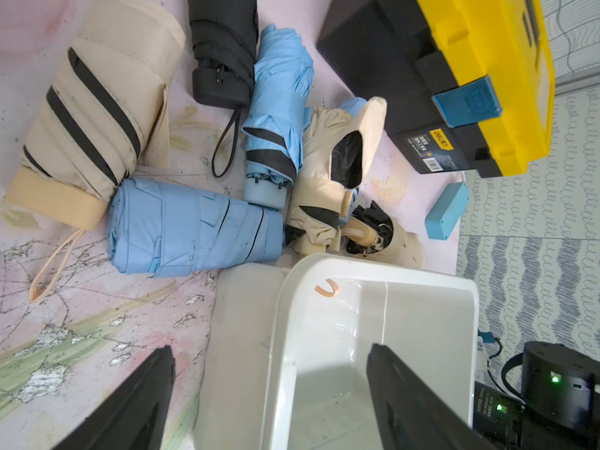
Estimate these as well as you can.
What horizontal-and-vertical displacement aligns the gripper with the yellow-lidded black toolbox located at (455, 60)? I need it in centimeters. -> right by 20.1 cm, up by 10.9 cm
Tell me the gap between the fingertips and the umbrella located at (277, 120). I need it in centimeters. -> 20.8 cm
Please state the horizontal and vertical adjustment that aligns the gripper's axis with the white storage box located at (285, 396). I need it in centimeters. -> right by 0.7 cm, down by 4.6 cm
